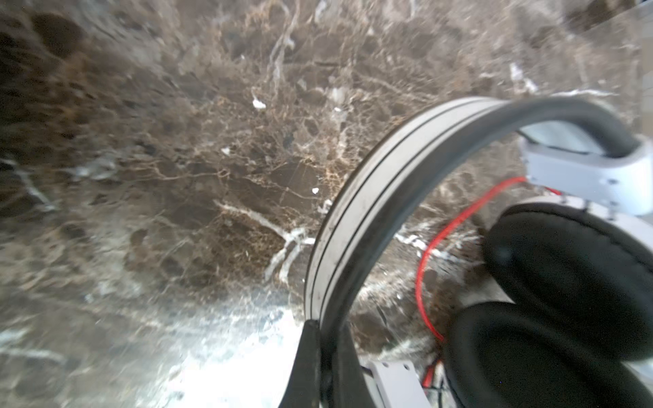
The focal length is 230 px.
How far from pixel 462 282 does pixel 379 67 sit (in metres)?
0.173

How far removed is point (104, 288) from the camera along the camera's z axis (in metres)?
0.105

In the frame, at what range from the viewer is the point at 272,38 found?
5.22 inches

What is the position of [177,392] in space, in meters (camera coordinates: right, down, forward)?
(-0.074, 0.090, 0.116)

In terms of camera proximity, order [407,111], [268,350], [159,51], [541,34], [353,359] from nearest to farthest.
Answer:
1. [353,359]
2. [159,51]
3. [268,350]
4. [407,111]
5. [541,34]

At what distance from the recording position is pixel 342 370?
6.4 cm

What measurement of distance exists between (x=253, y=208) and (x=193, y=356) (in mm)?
78

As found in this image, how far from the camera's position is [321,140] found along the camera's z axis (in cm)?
14.5

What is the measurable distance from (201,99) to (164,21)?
3.7 centimetres

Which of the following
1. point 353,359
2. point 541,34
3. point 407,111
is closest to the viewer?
point 353,359

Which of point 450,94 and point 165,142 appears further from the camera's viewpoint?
point 450,94

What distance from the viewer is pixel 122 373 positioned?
0.108 m

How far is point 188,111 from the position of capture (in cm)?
11.7

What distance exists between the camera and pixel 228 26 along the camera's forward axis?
12.4 centimetres

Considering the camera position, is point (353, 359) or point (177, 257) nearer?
point (353, 359)

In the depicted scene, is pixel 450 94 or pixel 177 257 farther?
pixel 450 94

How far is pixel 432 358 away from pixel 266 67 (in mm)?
227

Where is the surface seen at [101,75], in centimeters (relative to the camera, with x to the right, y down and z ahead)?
(-10.2, -5.5, 10.4)

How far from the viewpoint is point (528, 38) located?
0.227 metres

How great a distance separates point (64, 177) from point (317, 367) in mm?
129

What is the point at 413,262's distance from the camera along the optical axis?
173 millimetres

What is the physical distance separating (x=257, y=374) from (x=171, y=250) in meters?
0.081

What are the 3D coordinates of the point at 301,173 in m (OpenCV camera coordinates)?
(-0.014, -0.017, 0.140)
